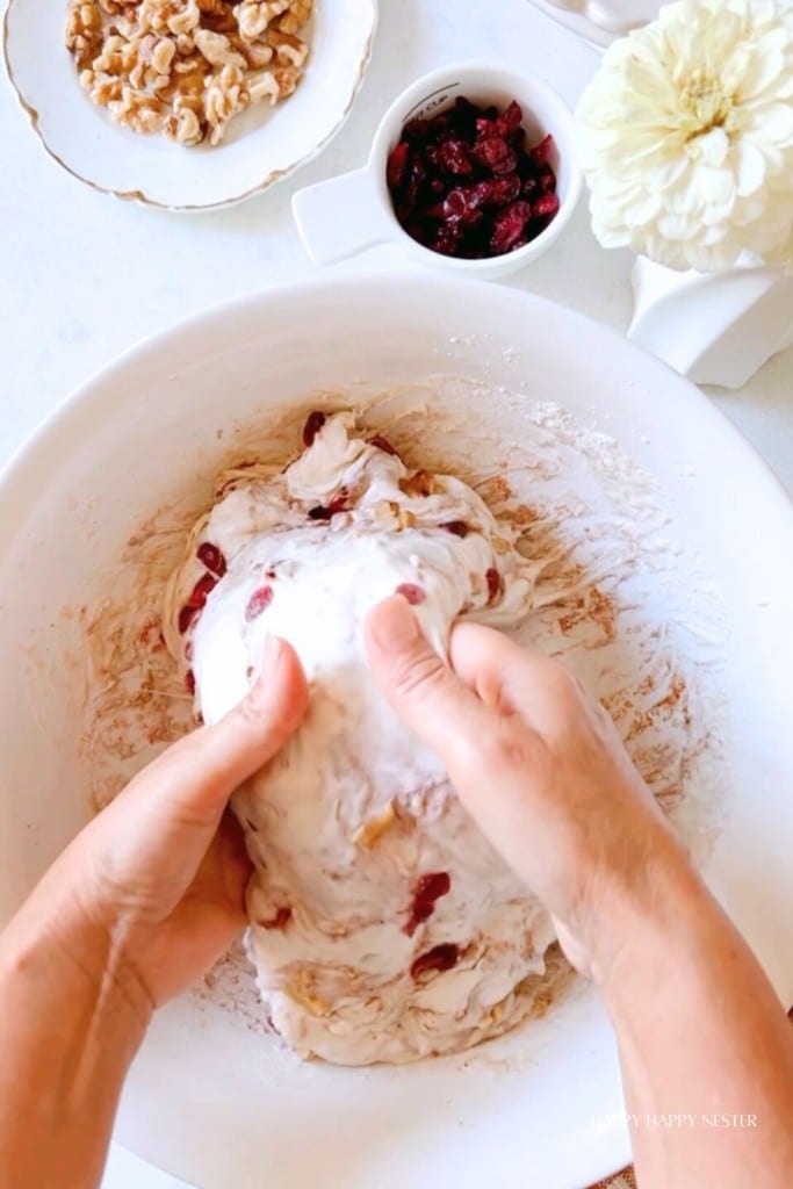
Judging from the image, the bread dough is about twenty-six centimetres long.
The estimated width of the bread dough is fourteen centimetres.
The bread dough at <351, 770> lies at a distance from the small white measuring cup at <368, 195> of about twenty-five centimetres.
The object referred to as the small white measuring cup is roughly thirteen centimetres long.
